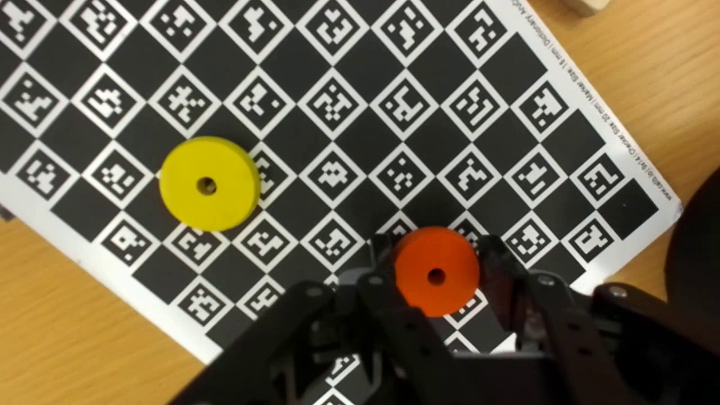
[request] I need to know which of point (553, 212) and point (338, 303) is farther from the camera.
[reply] point (553, 212)
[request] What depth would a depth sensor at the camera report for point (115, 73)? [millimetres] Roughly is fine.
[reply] 154 mm
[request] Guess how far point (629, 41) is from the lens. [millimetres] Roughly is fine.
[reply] 166 mm
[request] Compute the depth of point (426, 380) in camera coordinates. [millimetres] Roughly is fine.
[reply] 78 mm
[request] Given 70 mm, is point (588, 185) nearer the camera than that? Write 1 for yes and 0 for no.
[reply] 0
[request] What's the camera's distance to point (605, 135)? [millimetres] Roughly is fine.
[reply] 169 mm
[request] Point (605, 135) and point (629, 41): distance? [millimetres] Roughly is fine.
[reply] 38 mm
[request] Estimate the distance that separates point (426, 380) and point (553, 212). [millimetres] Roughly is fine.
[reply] 124 mm
